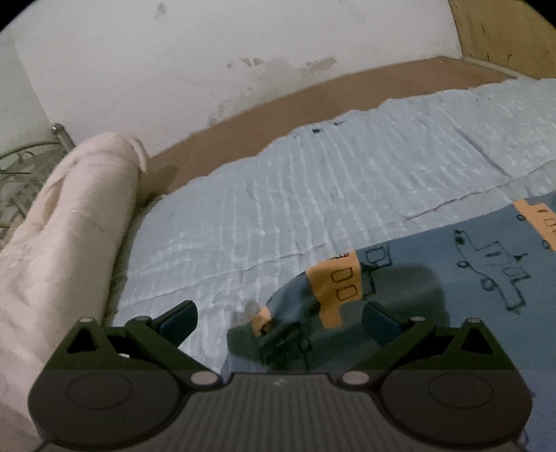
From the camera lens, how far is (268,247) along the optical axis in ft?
0.900

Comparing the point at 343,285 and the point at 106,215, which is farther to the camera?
the point at 106,215

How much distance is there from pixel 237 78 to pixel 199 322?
118.6cm

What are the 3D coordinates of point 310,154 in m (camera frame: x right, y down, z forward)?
(0.046, -0.134, 0.385)

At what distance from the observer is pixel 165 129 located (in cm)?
119.5

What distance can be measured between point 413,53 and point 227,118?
3.337 ft

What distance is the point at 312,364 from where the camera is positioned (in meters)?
0.162

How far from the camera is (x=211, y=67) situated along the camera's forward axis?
39.31 inches

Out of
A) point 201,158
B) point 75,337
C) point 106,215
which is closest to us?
point 75,337

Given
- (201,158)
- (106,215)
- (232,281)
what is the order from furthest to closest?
1. (201,158)
2. (106,215)
3. (232,281)

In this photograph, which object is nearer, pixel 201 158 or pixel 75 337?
pixel 75 337

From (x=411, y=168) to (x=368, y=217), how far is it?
0.097 meters

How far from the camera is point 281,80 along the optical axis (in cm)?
106.7

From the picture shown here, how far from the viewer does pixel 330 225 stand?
0.261 meters

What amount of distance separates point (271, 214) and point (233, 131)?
2.352 ft

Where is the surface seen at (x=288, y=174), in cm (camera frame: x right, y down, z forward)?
(1.2, -9.5, 36.6)

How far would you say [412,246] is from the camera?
19.1 centimetres

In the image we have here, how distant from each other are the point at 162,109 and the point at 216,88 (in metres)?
0.308

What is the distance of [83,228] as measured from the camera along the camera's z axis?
323mm

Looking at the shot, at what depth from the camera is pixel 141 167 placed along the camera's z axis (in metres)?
0.633

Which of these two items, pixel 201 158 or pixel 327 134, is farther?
pixel 201 158

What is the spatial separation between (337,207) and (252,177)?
0.180 meters

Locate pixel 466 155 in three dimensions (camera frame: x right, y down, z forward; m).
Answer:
(0.229, -0.104, 0.246)
